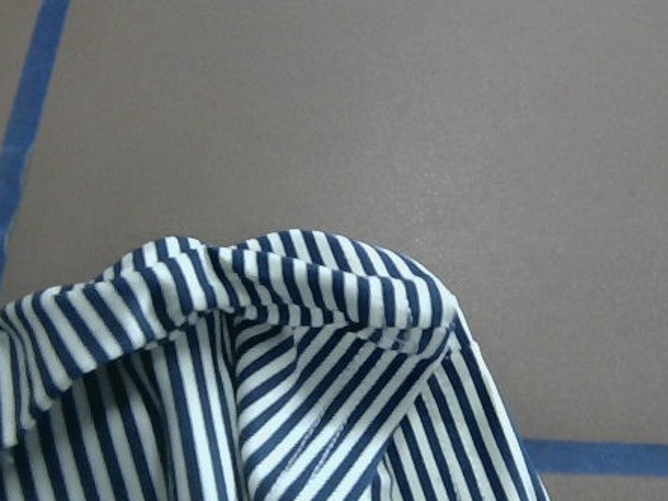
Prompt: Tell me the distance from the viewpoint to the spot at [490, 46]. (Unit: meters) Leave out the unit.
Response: 0.290

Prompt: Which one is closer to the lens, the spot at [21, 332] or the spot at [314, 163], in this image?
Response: spot at [21, 332]

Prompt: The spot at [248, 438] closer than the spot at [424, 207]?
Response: Yes.

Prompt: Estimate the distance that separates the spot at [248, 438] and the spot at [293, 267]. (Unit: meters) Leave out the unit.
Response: 0.048

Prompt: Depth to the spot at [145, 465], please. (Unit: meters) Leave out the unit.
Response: 0.175

